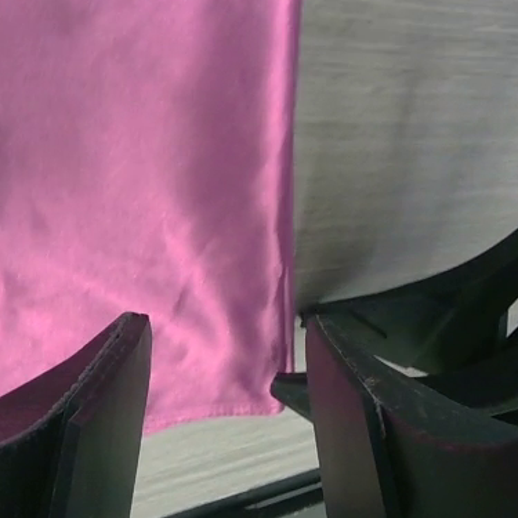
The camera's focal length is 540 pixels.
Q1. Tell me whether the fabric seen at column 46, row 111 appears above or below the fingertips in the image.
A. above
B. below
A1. A. above

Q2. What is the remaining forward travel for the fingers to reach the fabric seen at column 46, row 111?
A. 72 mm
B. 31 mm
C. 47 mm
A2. A. 72 mm

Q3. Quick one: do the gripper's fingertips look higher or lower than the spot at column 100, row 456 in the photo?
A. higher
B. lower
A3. A. higher

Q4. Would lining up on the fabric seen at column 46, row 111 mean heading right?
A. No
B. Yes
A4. A. No

